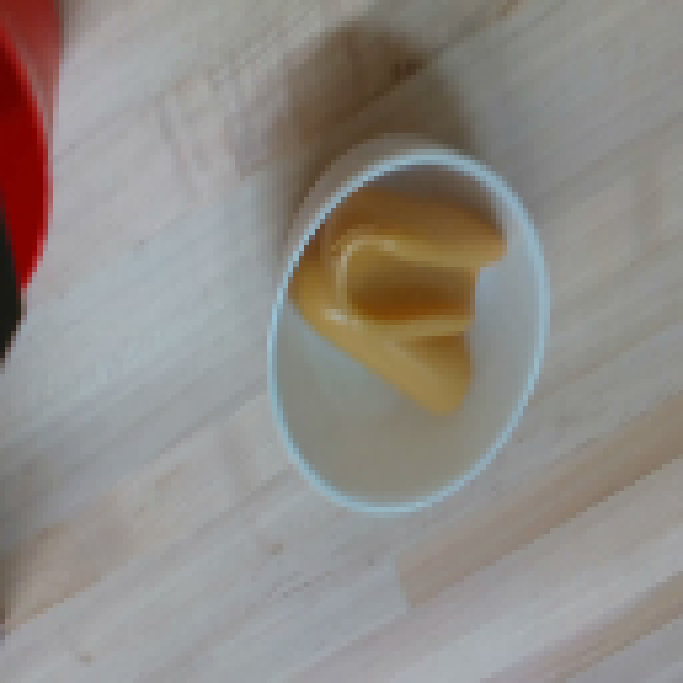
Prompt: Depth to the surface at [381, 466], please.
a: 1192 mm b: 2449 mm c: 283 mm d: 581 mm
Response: c

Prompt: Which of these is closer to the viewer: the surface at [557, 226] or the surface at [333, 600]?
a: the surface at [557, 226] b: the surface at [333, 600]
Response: a

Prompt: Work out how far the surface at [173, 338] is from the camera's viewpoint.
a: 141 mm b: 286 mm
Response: b

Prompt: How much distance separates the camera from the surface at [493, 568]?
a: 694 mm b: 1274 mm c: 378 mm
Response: c

